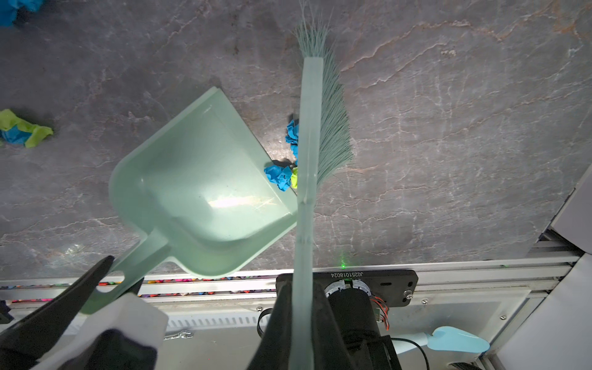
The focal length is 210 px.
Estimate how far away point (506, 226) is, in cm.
25.6
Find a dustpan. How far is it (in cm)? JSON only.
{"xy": [192, 191], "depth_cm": 21.1}
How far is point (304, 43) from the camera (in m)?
0.16
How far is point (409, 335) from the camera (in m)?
0.36
